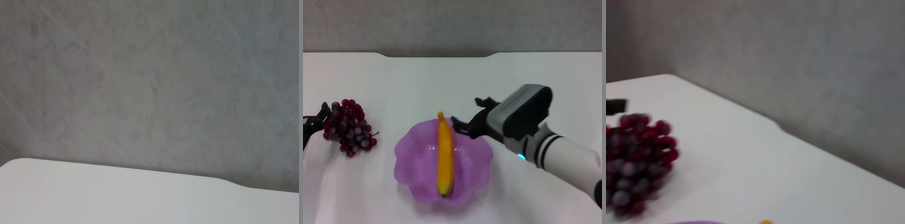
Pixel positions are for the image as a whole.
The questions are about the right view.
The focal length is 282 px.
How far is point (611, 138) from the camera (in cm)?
35.5
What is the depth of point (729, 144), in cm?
53.3
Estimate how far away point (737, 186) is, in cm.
42.7
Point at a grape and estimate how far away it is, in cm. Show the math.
Pixel: (635, 161)
Opposite edges: (642, 113), (642, 212)
Size in the image = 212 - 113 = 99 px
Actual size ~ 13.0 cm
Distance = focal length * actual size / size in the image = 282 * 13.0 / 99 = 37.0 cm
